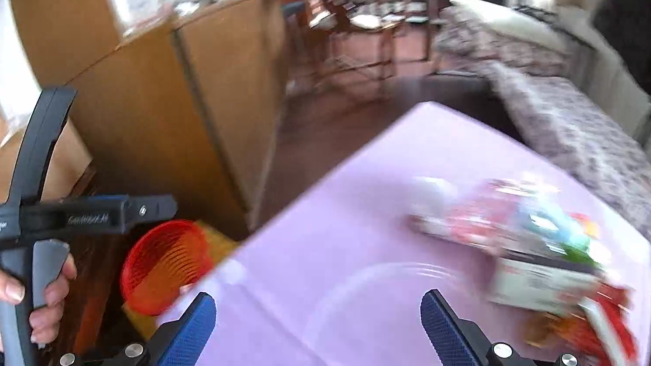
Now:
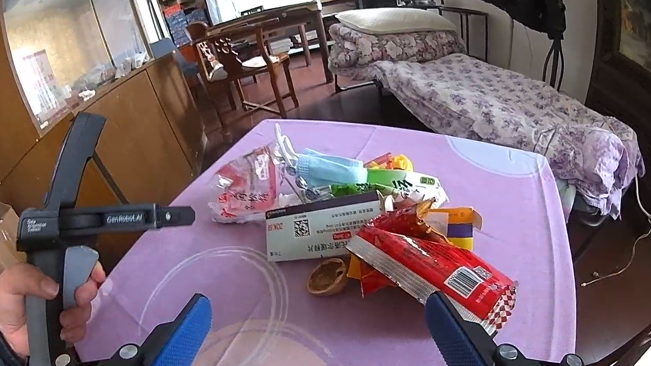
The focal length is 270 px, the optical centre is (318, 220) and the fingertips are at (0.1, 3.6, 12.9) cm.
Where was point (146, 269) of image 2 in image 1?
[304, 260]
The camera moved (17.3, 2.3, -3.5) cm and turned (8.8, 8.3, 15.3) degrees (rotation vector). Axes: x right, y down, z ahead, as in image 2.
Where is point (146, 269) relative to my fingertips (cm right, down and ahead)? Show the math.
Match in image 1: (304, 260)
Lens distortion: too large to triangulate
Depth by eye: about 26.5 cm
Right of the camera: about -20.1 cm
Down from the camera: about 5.8 cm
Offset = (right, down, depth) - fingertips = (-20.1, 5.8, 26.5) - (0.1, 3.6, 12.9) = (-20.2, 2.2, 13.6) cm
Between the fingers? no
